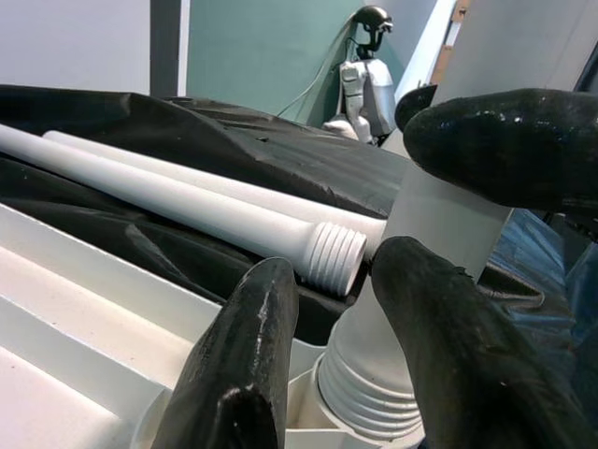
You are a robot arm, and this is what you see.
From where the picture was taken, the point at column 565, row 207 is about 4 in away.
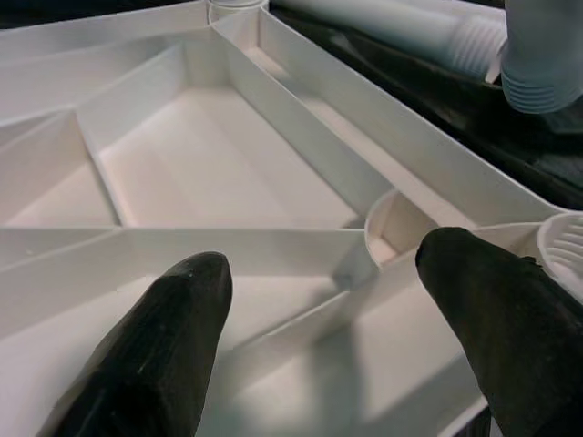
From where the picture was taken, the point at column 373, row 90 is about 9 in away.
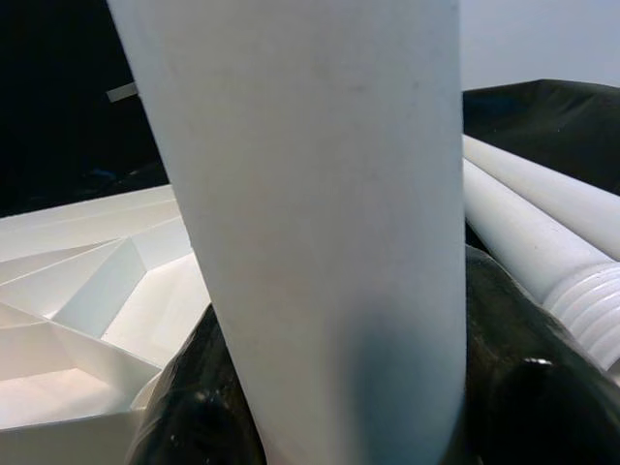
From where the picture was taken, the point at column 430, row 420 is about 2 in away.
